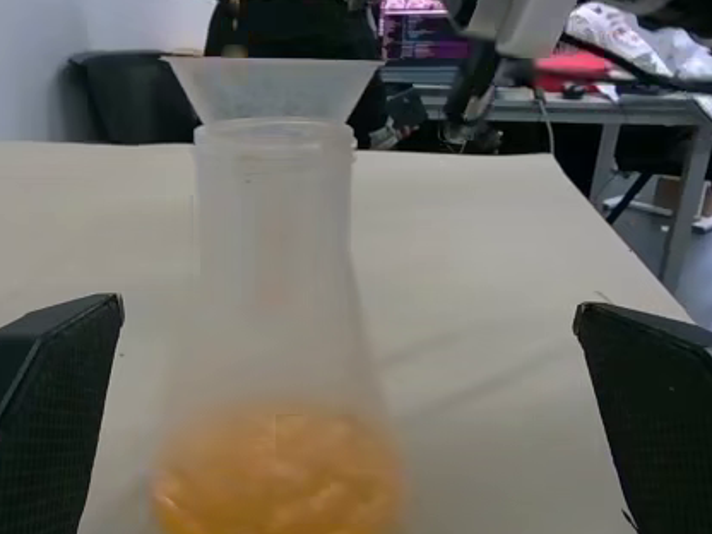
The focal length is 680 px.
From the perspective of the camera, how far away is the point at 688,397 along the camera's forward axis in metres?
0.076

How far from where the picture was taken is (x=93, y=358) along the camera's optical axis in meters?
0.085

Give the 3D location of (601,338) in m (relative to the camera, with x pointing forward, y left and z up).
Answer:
(0.098, -0.035, -0.010)

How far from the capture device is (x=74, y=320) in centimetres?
7.9

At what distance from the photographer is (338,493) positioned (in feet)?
0.779

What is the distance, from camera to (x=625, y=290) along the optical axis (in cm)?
42.9

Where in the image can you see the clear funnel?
(272, 83)

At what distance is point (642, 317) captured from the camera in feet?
0.304

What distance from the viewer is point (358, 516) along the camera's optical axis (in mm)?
229

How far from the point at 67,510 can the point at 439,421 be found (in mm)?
225

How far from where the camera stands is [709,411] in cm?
7.2

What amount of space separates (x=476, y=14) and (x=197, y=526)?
18.4cm

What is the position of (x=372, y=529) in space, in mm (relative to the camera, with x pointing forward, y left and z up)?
(225, -5, -89)
